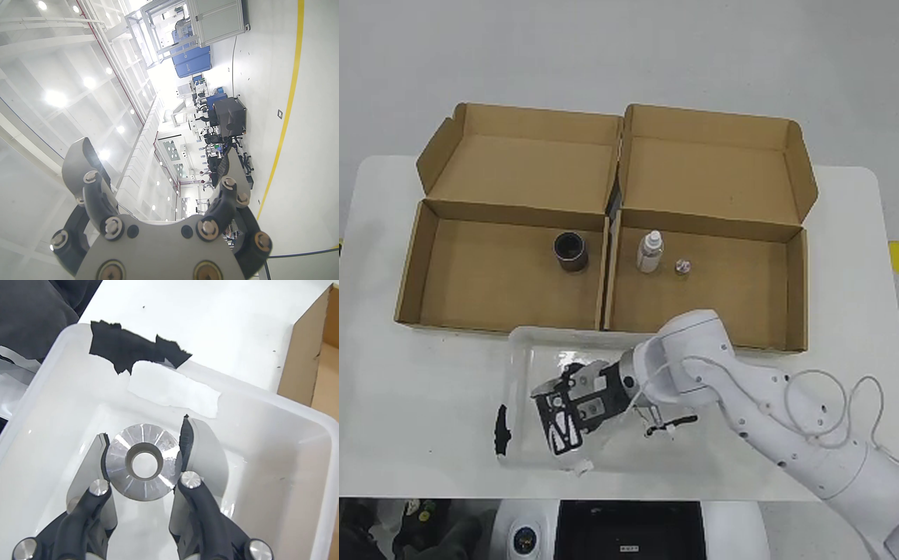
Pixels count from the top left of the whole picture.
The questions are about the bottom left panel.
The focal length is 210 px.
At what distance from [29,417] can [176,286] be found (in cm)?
27.2

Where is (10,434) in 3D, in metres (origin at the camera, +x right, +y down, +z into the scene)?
(-0.089, 0.008, 0.106)

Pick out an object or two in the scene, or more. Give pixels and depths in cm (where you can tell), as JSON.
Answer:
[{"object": "translucent white bin", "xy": [334, 441], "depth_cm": 13.2}, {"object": "silver disc", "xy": [162, 475]}]

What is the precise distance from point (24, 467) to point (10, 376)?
17.34 inches

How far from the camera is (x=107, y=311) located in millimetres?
265

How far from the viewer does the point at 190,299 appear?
0.944 ft

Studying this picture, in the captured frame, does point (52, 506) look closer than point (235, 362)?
Yes

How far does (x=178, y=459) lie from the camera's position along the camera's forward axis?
0.112 metres

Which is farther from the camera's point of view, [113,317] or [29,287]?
[29,287]

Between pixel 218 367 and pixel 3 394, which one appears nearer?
pixel 218 367

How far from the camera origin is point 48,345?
41.2 cm

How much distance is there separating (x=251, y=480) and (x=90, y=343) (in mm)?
190

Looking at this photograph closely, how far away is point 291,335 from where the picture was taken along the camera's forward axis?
0.939ft

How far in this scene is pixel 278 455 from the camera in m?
0.177

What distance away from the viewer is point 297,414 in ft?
0.447

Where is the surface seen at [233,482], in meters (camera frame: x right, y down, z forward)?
(0.066, 0.065, 0.213)

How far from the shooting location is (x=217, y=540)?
0.214 feet

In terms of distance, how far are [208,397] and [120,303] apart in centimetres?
20.4
